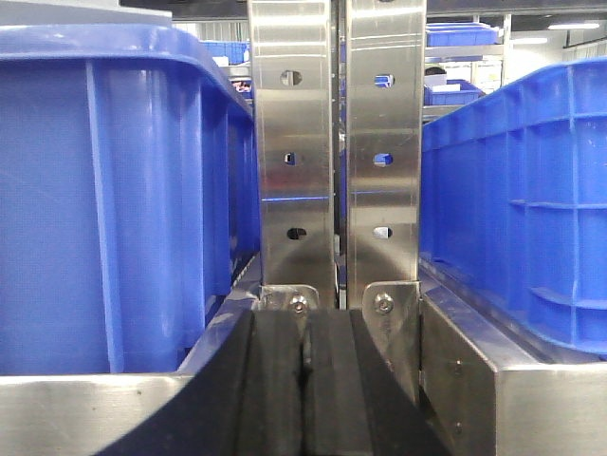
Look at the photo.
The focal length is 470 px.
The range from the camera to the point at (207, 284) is 28.0 cm.
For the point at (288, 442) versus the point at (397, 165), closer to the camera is the point at (288, 442).
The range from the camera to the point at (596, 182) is 25.0 cm.
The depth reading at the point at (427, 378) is 29.5 cm.
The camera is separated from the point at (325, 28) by 27.7 cm.
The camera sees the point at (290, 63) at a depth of 28.0 cm.
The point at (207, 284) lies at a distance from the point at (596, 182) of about 22.1 cm.
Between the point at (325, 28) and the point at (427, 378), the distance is 22.3 cm.
